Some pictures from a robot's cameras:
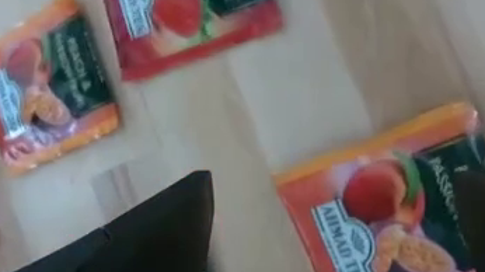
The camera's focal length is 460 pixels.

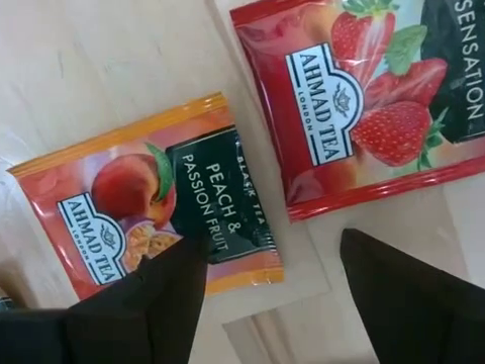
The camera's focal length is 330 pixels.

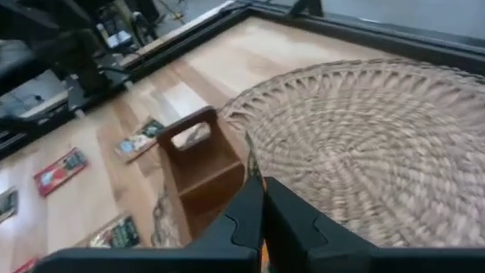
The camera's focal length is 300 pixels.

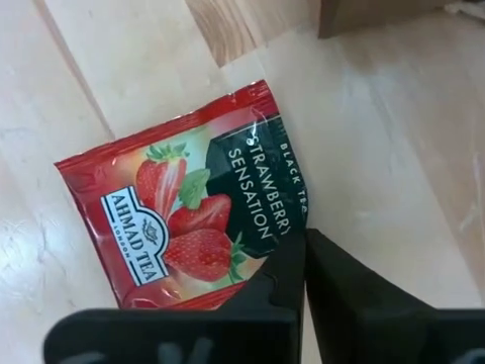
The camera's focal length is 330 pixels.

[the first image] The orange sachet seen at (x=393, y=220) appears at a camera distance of 16 centimetres.
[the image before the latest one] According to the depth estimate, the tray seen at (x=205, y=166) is 33 centimetres from the camera.
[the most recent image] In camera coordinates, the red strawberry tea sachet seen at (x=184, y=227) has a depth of 10 centimetres.
